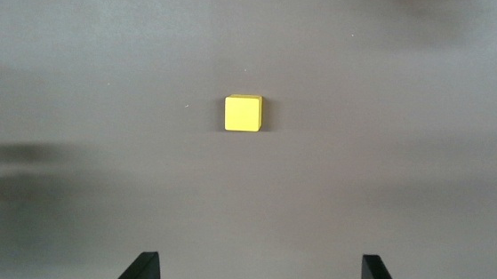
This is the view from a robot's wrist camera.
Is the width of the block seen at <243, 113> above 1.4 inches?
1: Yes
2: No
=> 1
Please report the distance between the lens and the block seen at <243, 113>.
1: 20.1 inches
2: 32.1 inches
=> 1
